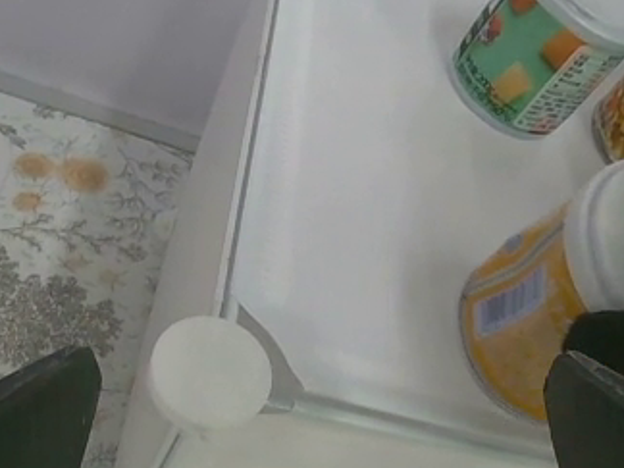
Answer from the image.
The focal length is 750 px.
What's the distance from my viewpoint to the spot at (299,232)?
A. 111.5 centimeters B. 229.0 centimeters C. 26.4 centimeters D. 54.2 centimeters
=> C
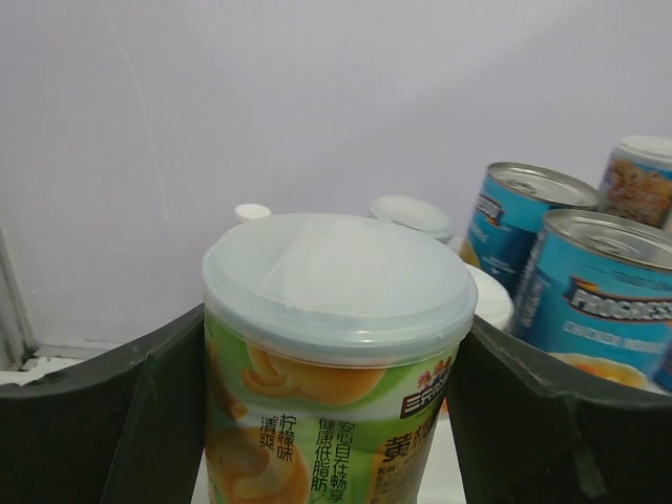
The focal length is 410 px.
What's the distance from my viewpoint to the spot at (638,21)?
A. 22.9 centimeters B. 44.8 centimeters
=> B
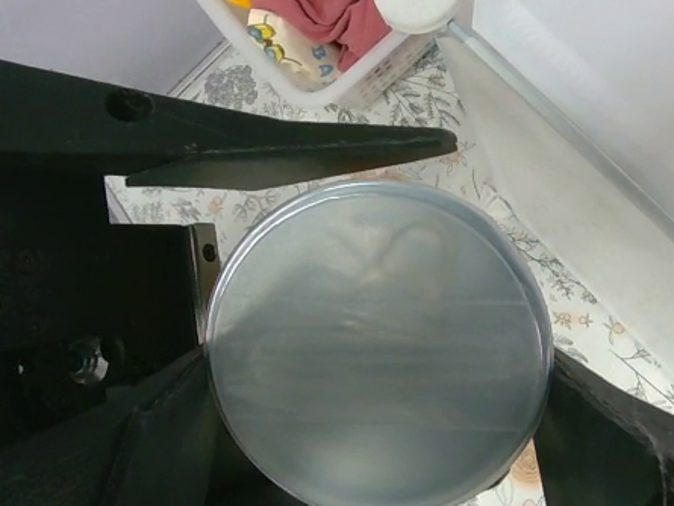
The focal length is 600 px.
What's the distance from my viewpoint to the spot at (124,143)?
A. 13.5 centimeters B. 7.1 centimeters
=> A
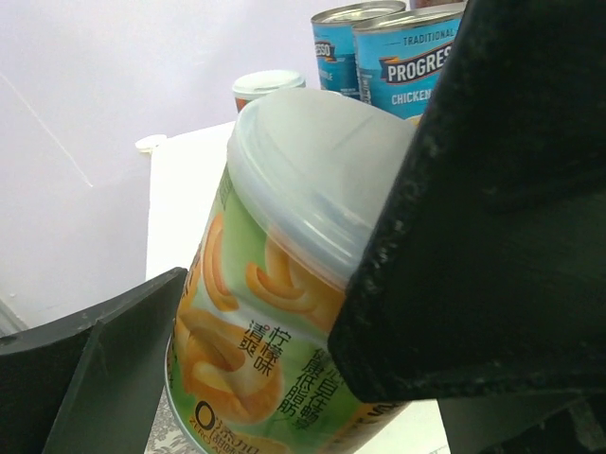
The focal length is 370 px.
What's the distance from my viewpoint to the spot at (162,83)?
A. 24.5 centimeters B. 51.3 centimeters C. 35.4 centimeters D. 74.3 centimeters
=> B
